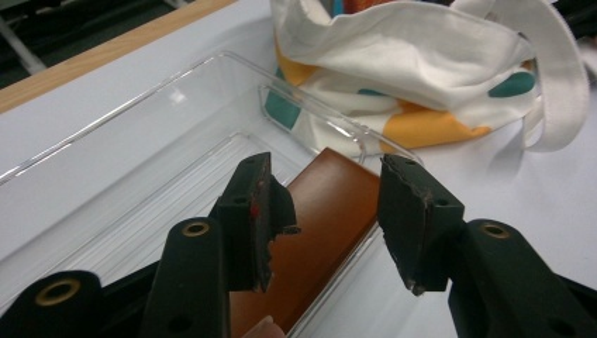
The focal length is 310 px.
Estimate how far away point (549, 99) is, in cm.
20.4
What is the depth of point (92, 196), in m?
0.232
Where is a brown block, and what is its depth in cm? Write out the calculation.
Position in the image: (320, 233)
Edge pixels: (270, 315), (354, 163)
Apparent size = √((354 - 270)² + (315 - 163)²) = 174 px
Real size ≈ 8.8 cm
Depth = focal length · real size / apparent size = 310 · 8.8 / 174 = 15.7 cm
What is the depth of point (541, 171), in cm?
24.0
